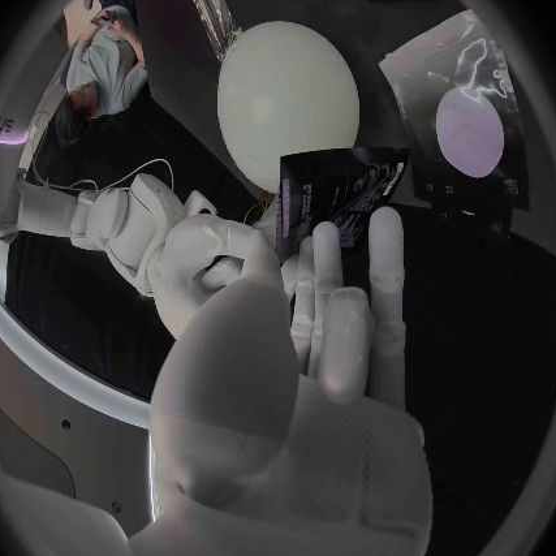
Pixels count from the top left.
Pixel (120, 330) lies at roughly 95.7 cm from the camera.
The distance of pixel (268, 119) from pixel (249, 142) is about 2.9 cm.
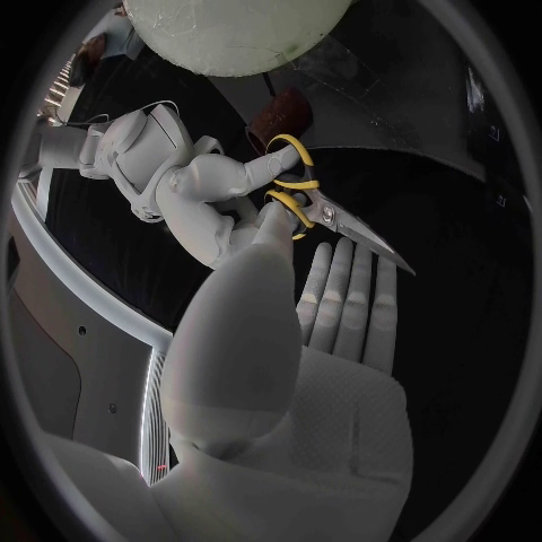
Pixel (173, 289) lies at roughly 124.7 cm from the camera.
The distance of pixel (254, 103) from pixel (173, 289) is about 137.0 cm.
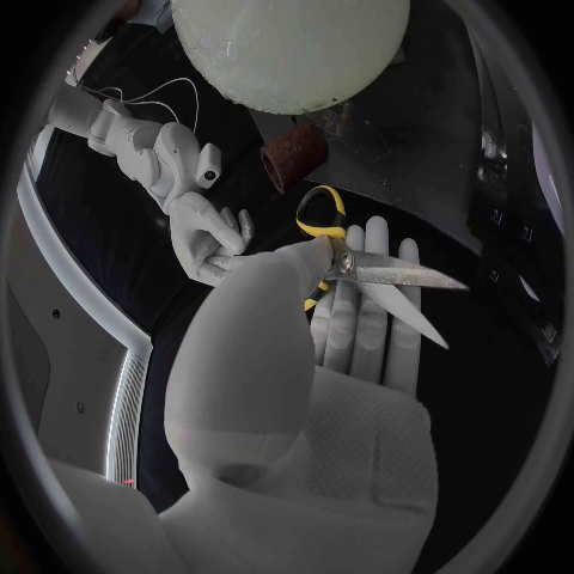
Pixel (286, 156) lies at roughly 24.1 cm from the camera.
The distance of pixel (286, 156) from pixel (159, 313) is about 158.1 cm.
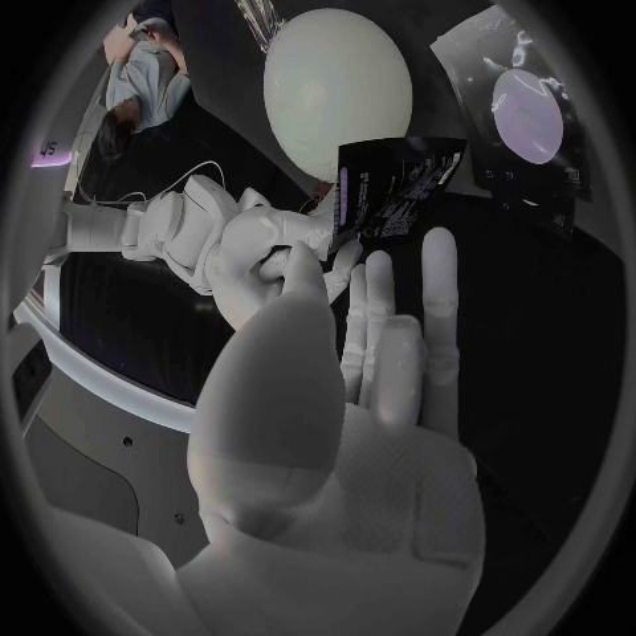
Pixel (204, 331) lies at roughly 117.1 cm from the camera.
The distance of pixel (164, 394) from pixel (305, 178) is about 169.6 cm.
